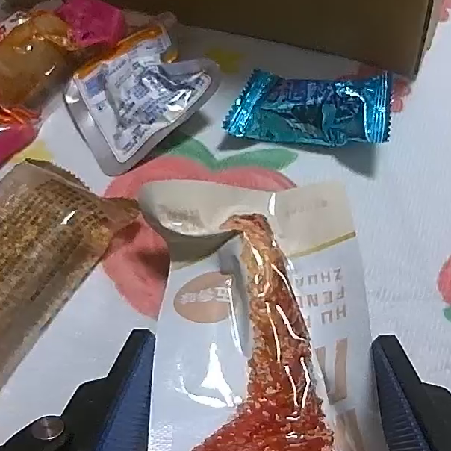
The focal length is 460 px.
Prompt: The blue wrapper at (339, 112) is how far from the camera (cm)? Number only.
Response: 17.0

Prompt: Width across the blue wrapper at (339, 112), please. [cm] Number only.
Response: 2.6

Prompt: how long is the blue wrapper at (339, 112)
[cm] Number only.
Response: 6.2

